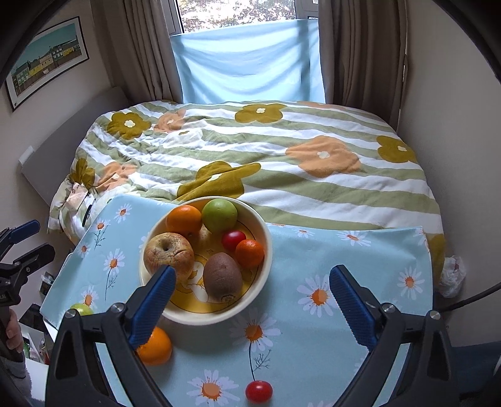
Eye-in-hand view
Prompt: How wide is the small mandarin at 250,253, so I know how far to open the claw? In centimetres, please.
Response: ~3.9cm

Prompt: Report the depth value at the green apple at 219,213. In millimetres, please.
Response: ~268mm

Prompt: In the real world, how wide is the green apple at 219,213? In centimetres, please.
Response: ~5.2cm

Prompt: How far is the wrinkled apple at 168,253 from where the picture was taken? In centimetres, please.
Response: ~21.9cm

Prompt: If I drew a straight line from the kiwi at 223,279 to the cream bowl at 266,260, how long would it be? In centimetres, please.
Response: ~5.9cm

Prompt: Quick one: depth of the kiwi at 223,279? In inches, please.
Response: ~8.5in

